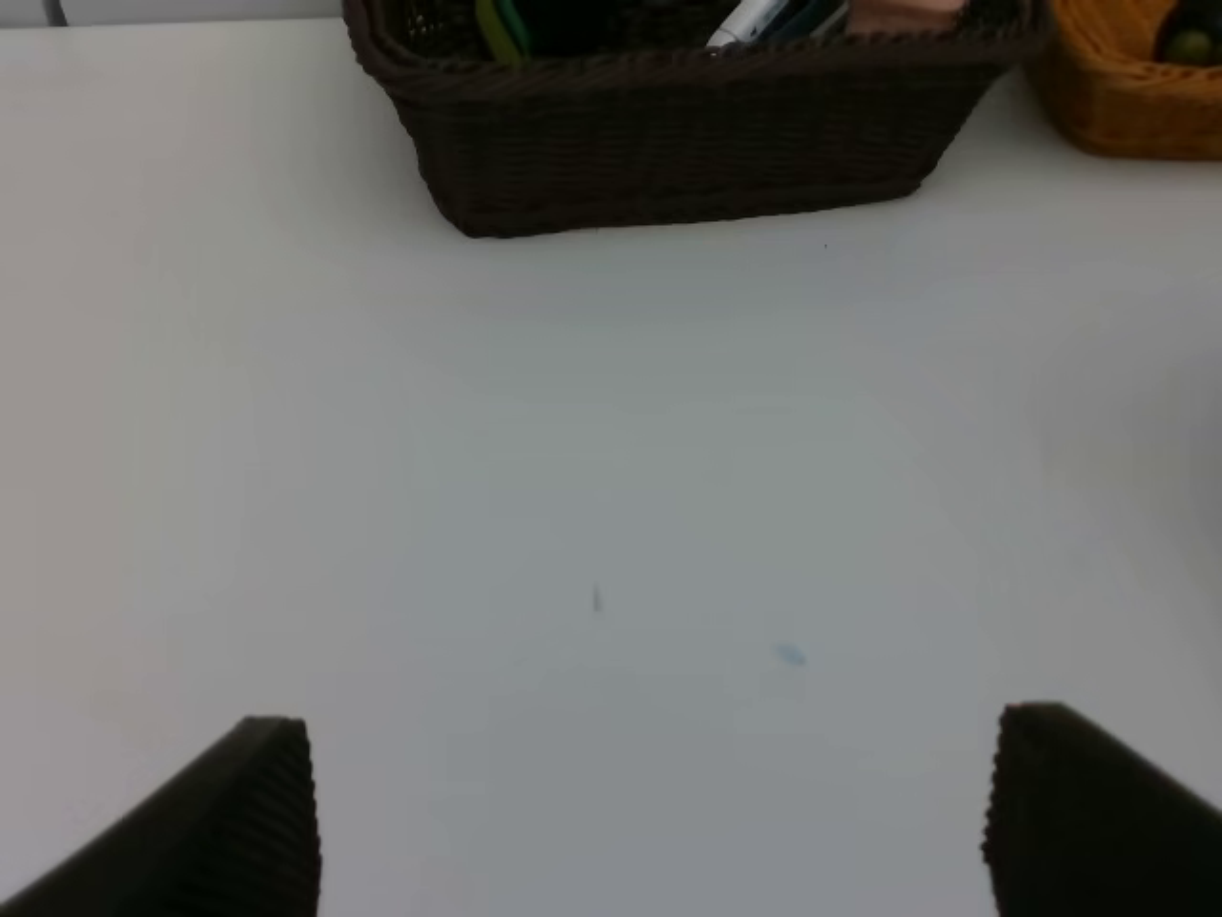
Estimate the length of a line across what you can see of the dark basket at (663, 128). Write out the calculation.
Real size ≈ 25.1 cm
Opposite edges: (401, 118), (965, 118)
Size in pixels = 965 - 401 = 564 px
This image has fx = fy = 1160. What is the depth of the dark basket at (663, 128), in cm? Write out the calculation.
Distance from the camera = focal length · real size / size in pixels = 1160 · 25.1 / 564 = 51.6 cm
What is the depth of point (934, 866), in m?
0.373
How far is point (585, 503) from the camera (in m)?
0.455
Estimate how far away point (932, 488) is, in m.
0.472
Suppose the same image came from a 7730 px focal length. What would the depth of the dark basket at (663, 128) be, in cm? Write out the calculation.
Distance from the camera = focal length · real size / size in pixels = 7730 · 25.1 / 564 = 344.0 cm
